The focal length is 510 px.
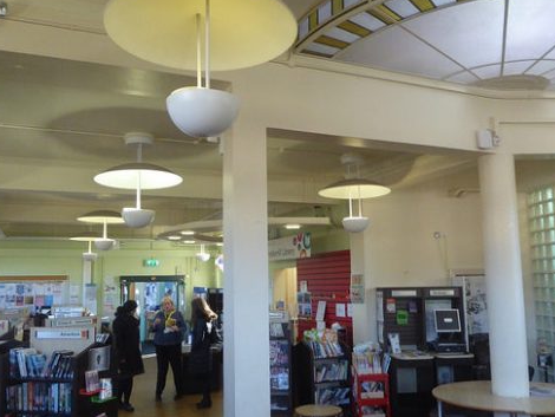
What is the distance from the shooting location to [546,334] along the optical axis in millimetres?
7079

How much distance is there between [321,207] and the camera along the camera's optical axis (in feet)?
31.3

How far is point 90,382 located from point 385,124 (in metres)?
3.66

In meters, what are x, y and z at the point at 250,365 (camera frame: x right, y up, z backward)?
(-0.19, -1.14, -3.66)

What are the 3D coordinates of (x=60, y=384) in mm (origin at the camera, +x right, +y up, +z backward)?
(-2042, -1659, -4743)

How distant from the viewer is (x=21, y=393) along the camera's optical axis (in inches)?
190

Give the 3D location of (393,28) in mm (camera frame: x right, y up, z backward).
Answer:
(867, 1335, -3830)

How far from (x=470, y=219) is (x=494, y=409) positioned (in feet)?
13.7

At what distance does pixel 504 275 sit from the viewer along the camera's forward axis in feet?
17.3

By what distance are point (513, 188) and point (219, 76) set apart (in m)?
3.37

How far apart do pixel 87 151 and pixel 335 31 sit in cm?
445

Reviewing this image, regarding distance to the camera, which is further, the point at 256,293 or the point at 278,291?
the point at 278,291

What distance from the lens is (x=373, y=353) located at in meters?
6.83

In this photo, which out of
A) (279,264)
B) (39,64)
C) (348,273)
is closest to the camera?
(39,64)

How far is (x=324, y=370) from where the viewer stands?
23.3ft

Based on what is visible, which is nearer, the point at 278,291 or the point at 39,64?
the point at 39,64

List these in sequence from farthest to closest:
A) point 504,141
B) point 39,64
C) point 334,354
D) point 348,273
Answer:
point 348,273 > point 334,354 > point 504,141 > point 39,64

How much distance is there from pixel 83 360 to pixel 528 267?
6.25 meters

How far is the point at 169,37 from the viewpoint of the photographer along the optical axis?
2.34m

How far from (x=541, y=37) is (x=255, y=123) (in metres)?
2.30

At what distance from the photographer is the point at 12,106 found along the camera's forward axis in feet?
17.6

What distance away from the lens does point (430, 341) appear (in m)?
7.43

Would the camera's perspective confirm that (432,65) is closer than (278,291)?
Yes
